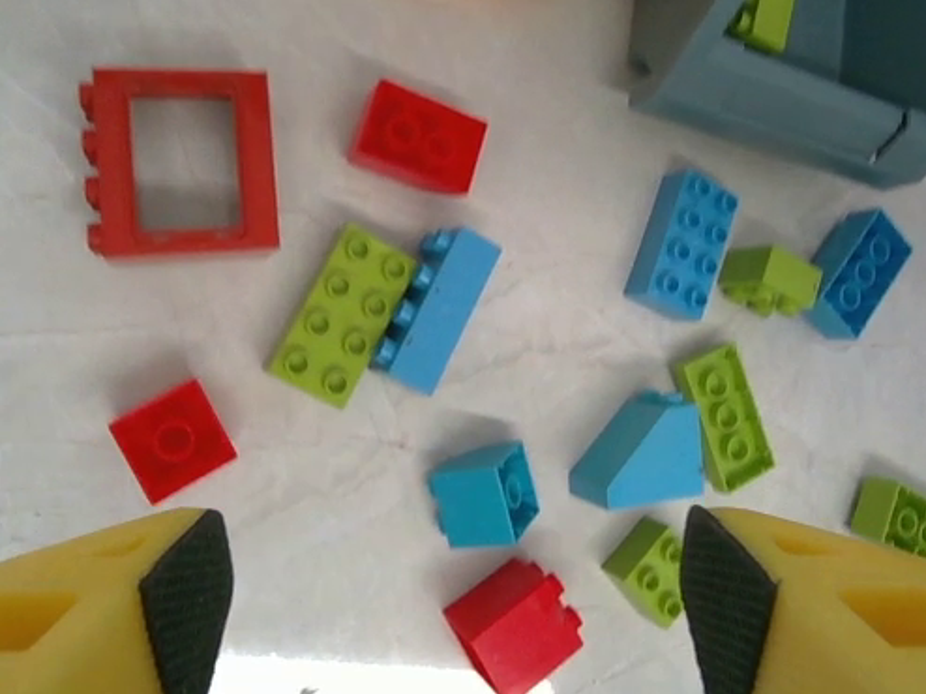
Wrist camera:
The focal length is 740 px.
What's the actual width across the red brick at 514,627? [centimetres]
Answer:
Approx. 4.4 centimetres.
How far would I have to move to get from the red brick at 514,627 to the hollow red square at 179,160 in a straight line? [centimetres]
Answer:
Approx. 21.7 centimetres.
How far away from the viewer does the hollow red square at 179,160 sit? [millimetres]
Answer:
Approx. 277 millimetres.
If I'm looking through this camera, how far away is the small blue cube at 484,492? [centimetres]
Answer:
Approx. 28.1 centimetres.
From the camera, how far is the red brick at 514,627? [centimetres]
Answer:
Approx. 27.6 centimetres.
